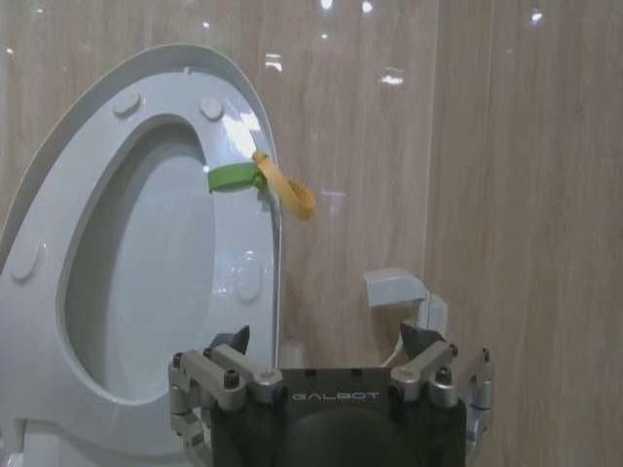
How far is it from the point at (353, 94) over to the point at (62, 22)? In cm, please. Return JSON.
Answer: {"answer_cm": 71.1}
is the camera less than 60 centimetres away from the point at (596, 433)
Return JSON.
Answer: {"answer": true}
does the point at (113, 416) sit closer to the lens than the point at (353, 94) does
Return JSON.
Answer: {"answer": true}
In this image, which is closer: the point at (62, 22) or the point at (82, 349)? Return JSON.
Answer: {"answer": "point at (82, 349)"}
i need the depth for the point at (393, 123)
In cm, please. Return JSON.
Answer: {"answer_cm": 70.8}
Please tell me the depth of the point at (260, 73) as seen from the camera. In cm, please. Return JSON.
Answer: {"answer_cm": 72.6}
